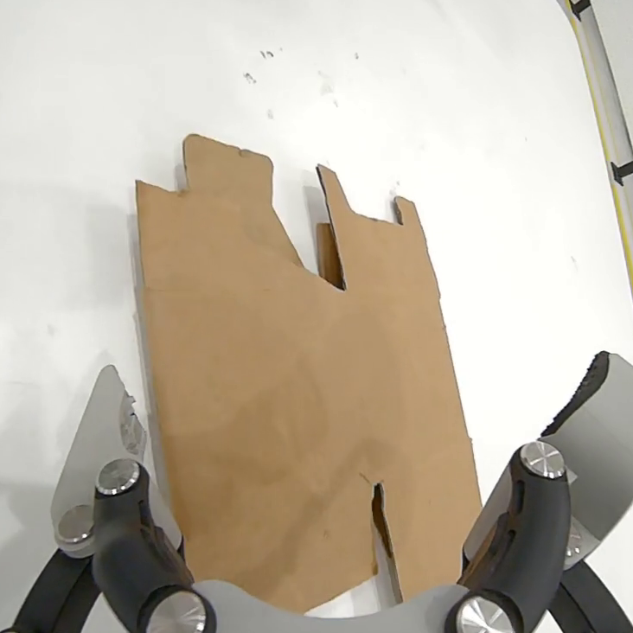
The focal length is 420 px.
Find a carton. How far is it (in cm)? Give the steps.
Pixel: (294, 363)
Endpoints: (267, 157), (340, 593)
Span in pixels = √((340 − 267)² + (593 − 157)²) = 442 px
Physical span ≈ 18.5 cm
Depth = focal length × physical span ÷ span in pixels = 420 × 18.5 ÷ 442 = 17.6 cm
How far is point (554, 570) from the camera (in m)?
0.068
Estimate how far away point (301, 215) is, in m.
0.192
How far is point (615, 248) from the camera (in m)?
0.457
